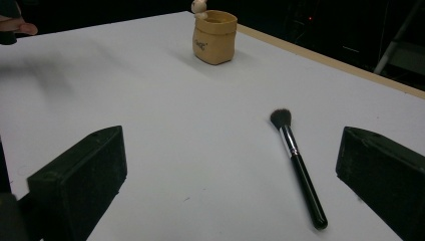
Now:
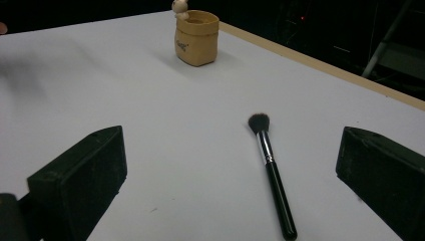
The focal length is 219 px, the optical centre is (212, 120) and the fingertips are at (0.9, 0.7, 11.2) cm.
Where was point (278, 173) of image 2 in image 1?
[304, 165]
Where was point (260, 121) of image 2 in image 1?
[282, 116]
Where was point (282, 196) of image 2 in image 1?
[310, 187]
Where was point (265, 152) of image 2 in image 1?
[289, 145]
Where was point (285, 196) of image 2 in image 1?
[312, 187]
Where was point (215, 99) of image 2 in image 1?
[235, 96]
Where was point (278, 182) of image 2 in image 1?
[305, 174]
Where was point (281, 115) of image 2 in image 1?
[301, 110]
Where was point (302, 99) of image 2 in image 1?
[320, 96]
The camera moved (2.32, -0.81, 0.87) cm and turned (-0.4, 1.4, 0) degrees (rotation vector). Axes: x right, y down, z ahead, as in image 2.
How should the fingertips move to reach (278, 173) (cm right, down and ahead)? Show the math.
In image 1: (304, 165)
Lens distortion: small
Without the rotation = (304, 165) rotated by (0.4, -1.4, 0) degrees = (298, 163)
Disparity in x = 298 − 278 = 20 px
Pixels from centre = 298 − 212 = 86 px
Depth = (focal length × move right − pixels from centre × move ahead) / disparity = (219 × 2.32 − 86 × 0.87) / 20 = (508.08 − 74.82) / 20 = 433.26 / 20 = 21.7 cm
Right of the camera = (x − centre x) × depth / focal length = (278 − 212) × 21.7 / 219 = 6.5 cm
Down from the camera = (y − centre y) × depth / focal length = (173 − 120) × 21.7 / 219 = 5.3 cm
Offset = (right, down, depth) − fingertips = (6.5, 5.3, 21.7) − (0.9, 0.7, 11.2) = (5.6, 4.6, 10.5) cm
Is that point where the fingertips would close? no
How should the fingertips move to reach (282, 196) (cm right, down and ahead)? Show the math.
In image 1: (310, 187)
Lens distortion: small
Without the rotation = (310, 187) rotated by (0.4, -1.4, 0) degrees = (303, 185)
Disparity in x = 303 − 282 = 21 px
Pixels from centre = 303 − 212 = 91 px
Depth = (focal length × move right − pixels from centre × move ahead) / disparity = (219 × 2.32 − 91 × 0.87) / 21 = (508.08 − 79.17) / 21 = 428.91 / 21 = 20.4 cm
Right of the camera = (x − centre x) × depth / focal length = (282 − 212) × 20.4 / 219 = 6.5 cm
Down from the camera = (y − centre y) × depth / focal length = (196 − 120) × 20.4 / 219 = 7.1 cm
Offset = (right, down, depth) − fingertips = (6.5, 7.1, 20.4) − (0.9, 0.7, 11.2) = (5.6, 6.4, 9.2) cm
Is that point where the fingertips would close? no
